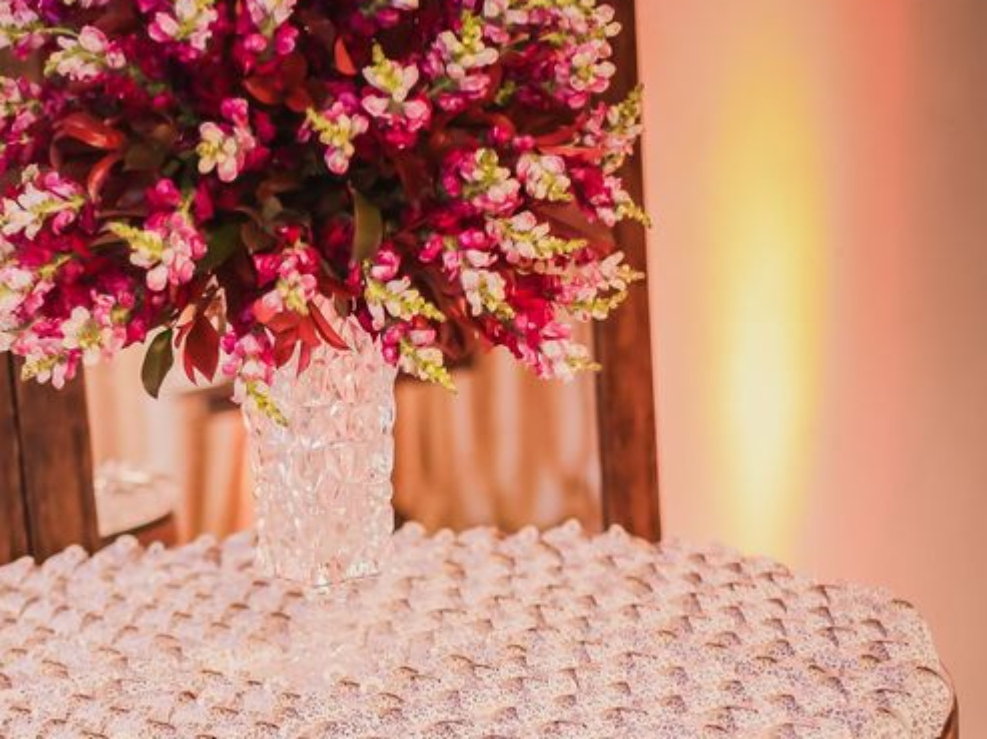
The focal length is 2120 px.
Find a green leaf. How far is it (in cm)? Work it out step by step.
Location: (365, 229)
Edge pixels: (357, 189), (365, 261)
Size in pixels = √((365 − 357)² + (261 − 189)²) = 72 px
True size ≈ 6.4 cm
Distance from the camera = focal length × true size ÷ size in pixels = 2120 × 6.4 ÷ 72 = 188.4 cm
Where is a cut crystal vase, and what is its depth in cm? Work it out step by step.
Location: (325, 465)
Edge pixels: (311, 585), (343, 323)
Size in pixels = √((343 − 311)² + (585 − 323)²) = 264 px
True size ≈ 26.1 cm
Distance from the camera = focal length × true size ÷ size in pixels = 2120 × 26.1 ÷ 264 = 209.6 cm
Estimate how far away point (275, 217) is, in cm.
191.5
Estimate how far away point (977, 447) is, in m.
2.861
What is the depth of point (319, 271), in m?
1.925
